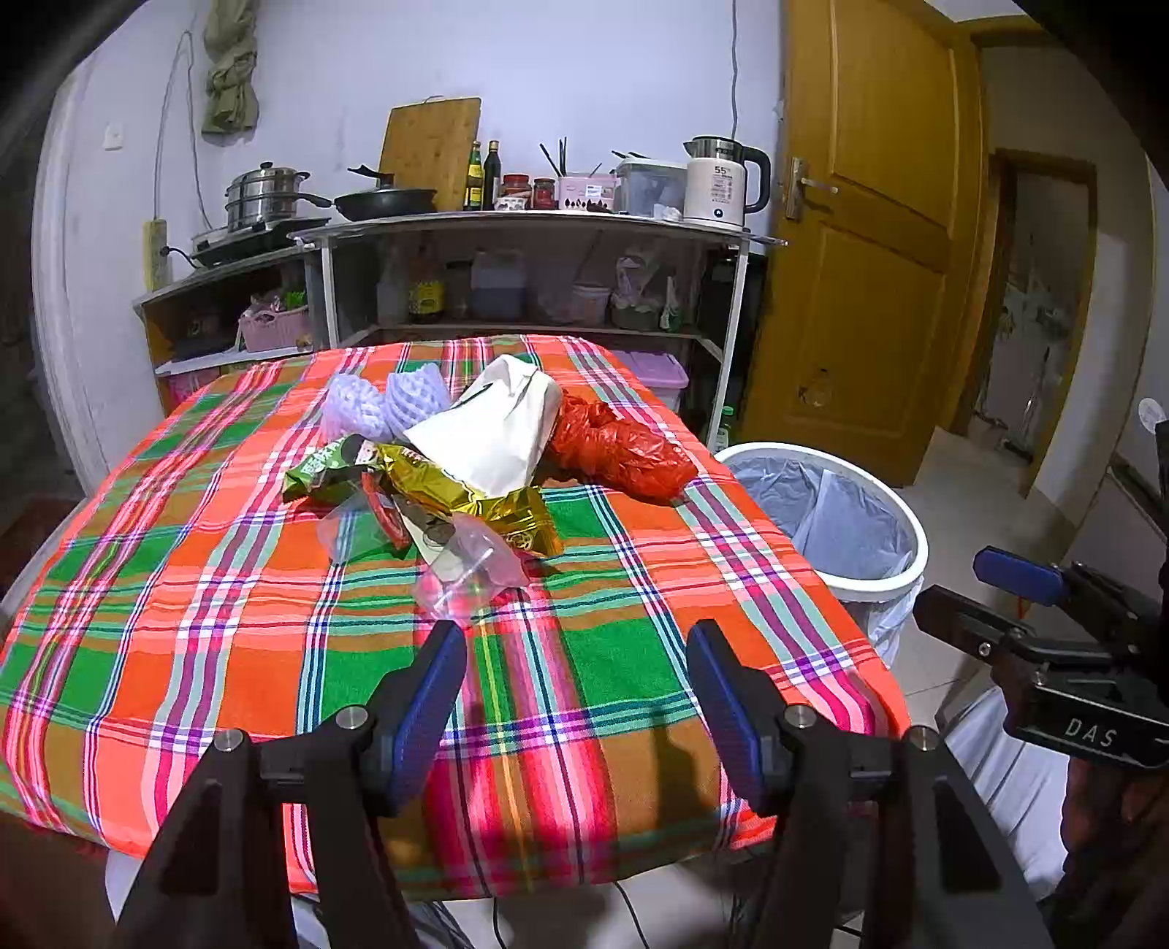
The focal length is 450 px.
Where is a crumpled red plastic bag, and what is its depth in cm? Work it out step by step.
Pixel: (622, 450)
Edge pixels: (613, 490), (633, 419)
Size in pixels = sqrt((633 - 613)^2 + (490 - 419)^2) = 74 px
Real size: about 4.9 cm
Depth = focal length * real size / size in pixels = 450 * 4.9 / 74 = 29.8 cm
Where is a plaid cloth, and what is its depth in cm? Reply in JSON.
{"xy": [220, 585], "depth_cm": 18.9}
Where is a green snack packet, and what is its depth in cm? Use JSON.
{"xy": [322, 468], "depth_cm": 24.7}
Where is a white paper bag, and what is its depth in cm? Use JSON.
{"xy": [497, 431], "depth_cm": 25.2}
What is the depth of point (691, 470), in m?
0.273
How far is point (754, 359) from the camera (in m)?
1.156
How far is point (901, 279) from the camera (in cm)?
96.5
